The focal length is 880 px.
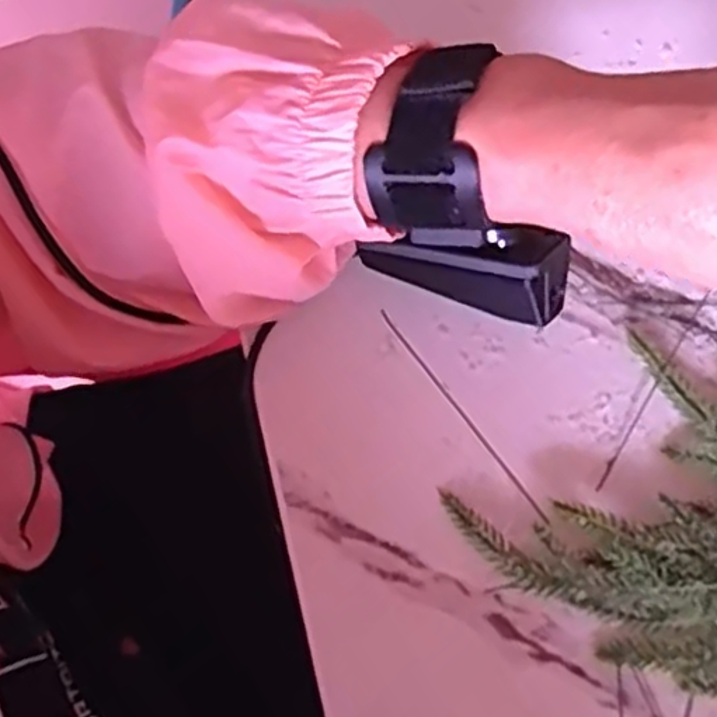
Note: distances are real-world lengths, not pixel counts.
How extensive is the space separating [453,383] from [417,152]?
0.359ft

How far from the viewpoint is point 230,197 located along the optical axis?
27.4cm

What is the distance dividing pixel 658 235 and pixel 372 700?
182mm

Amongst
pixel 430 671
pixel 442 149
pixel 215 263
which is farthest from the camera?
pixel 430 671

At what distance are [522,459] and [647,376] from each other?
0.056 m

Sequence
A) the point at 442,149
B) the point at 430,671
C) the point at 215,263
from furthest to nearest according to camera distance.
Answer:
the point at 430,671, the point at 215,263, the point at 442,149

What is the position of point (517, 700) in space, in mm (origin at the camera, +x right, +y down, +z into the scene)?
(53, 110, 317)

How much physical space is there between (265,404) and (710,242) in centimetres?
16.8

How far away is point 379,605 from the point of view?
31.9 centimetres

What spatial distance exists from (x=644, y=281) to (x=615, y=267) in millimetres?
12

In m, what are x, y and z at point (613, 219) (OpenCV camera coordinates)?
(0.068, -0.038, 0.231)

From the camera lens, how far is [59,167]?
27.7 centimetres

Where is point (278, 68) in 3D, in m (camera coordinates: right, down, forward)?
(-0.025, -0.092, 0.267)

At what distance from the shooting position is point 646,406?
13.12 inches

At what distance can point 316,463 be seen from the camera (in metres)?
0.325

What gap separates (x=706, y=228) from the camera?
0.711 ft

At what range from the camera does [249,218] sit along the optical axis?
0.909 ft

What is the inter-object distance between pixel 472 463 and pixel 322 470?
54 millimetres

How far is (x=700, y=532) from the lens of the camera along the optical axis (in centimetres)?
31.4

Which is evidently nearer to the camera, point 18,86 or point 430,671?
point 18,86

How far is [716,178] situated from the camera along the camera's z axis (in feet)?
0.681

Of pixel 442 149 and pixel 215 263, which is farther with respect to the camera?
pixel 215 263
